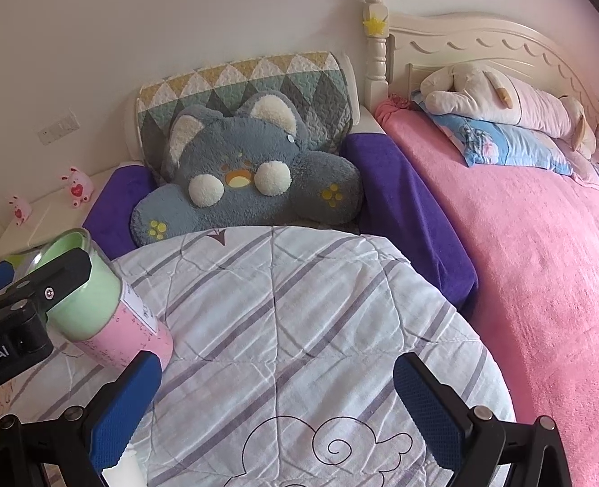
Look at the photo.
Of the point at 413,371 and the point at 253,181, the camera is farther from the point at 253,181.
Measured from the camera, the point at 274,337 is 22.4 centimeters away.
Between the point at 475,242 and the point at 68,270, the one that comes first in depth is the point at 68,270.
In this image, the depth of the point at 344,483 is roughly 14.0 centimeters.
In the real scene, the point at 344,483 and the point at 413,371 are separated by 13.1 centimeters, point to point.
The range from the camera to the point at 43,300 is 7.4 centimeters.
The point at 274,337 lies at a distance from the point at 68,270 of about 17.0 centimeters.
